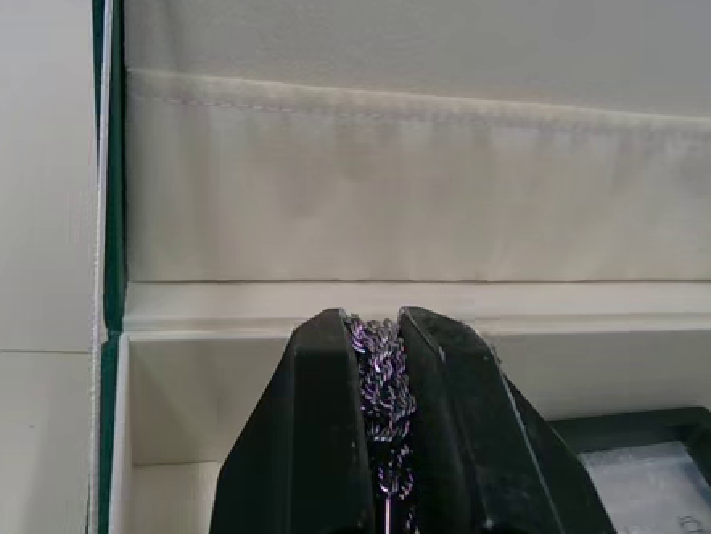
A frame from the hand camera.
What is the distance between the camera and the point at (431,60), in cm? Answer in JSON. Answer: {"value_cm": 15.9}
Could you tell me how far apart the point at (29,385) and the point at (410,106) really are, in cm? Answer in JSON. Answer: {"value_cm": 15.0}
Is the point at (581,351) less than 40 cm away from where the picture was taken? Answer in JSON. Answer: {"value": true}
